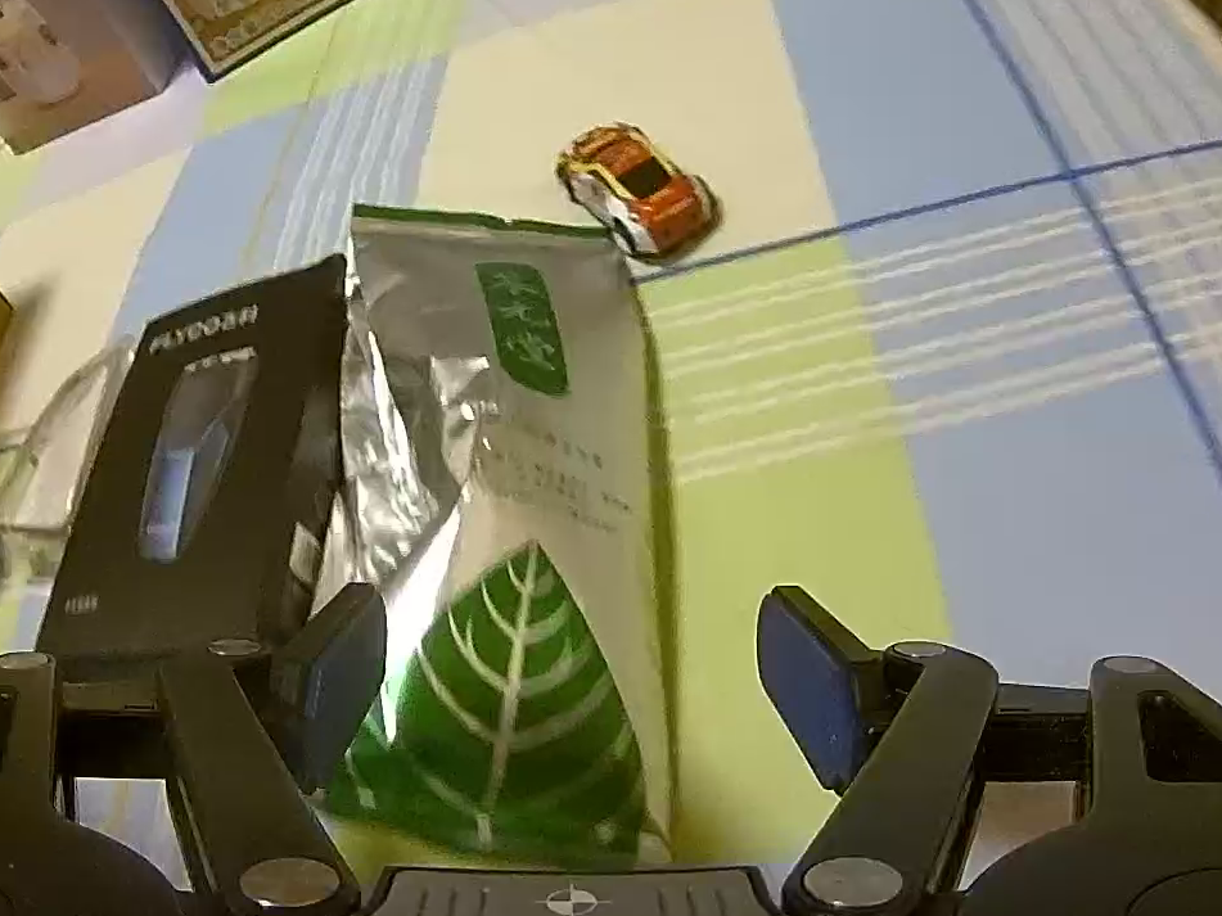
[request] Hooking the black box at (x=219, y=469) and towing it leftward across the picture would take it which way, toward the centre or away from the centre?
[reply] away from the centre
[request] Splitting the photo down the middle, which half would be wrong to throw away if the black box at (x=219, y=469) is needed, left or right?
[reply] left
